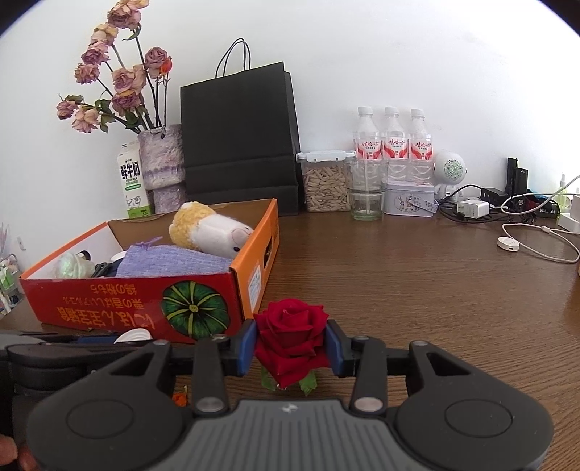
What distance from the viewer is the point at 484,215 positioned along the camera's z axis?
1.496 feet

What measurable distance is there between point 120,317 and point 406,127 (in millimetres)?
634

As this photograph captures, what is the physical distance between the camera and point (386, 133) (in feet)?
1.716

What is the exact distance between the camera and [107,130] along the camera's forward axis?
19.37 inches

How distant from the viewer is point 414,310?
23.5 cm

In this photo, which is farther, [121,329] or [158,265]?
[158,265]

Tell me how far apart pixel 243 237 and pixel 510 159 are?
2.322 ft

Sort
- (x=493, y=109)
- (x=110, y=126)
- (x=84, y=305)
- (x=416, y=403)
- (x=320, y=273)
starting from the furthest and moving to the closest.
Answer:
(x=110, y=126) > (x=493, y=109) > (x=320, y=273) > (x=84, y=305) > (x=416, y=403)

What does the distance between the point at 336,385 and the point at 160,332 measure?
0.157 metres

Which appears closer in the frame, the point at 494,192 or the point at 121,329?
the point at 121,329

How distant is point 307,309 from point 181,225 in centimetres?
22.1

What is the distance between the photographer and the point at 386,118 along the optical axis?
0.519 meters

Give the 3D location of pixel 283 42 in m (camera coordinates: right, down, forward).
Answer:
(-0.018, -0.528, 0.491)

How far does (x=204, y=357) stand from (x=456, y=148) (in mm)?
706

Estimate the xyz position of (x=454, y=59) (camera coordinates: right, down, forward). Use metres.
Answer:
(0.405, -0.502, 0.429)

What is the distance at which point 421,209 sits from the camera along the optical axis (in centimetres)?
48.5

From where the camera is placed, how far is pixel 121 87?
0.395 meters

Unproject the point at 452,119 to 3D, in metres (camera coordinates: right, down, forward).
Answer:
(0.397, -0.348, 0.505)

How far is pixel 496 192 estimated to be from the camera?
50.7 centimetres

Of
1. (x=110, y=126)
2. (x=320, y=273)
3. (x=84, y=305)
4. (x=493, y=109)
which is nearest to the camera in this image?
(x=84, y=305)

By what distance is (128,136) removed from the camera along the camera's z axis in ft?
2.132

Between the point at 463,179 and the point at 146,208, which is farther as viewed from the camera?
the point at 146,208

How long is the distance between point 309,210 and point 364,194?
0.135 m
